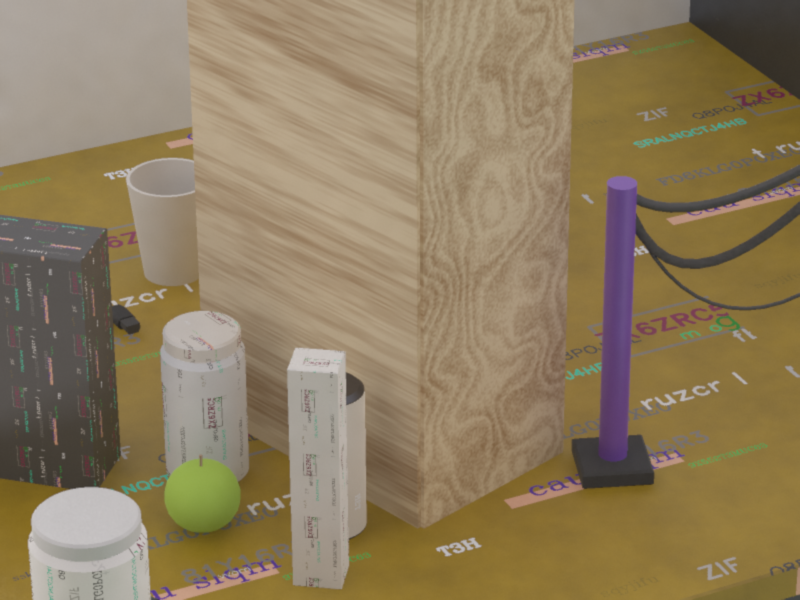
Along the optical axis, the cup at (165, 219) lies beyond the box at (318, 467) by 44 cm.
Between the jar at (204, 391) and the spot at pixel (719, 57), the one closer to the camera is the jar at (204, 391).
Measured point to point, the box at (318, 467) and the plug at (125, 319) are 46 cm apart.
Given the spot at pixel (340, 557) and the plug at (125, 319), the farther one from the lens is the plug at (125, 319).
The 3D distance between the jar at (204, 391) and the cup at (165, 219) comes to 35 cm.
